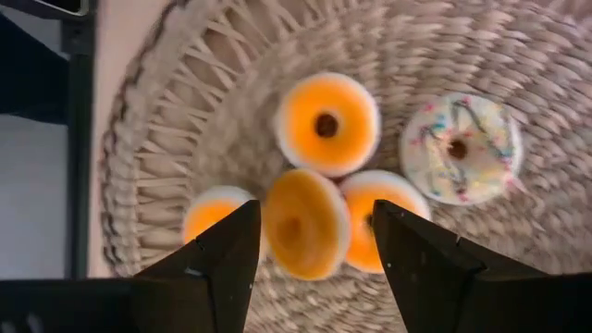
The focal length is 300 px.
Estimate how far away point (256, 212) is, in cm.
9.4
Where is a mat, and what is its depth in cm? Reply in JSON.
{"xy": [573, 55], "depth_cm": 13.1}
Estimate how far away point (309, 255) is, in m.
0.129
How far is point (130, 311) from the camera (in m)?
0.034
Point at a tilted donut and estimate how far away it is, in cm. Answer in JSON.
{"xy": [305, 222], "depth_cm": 13.0}
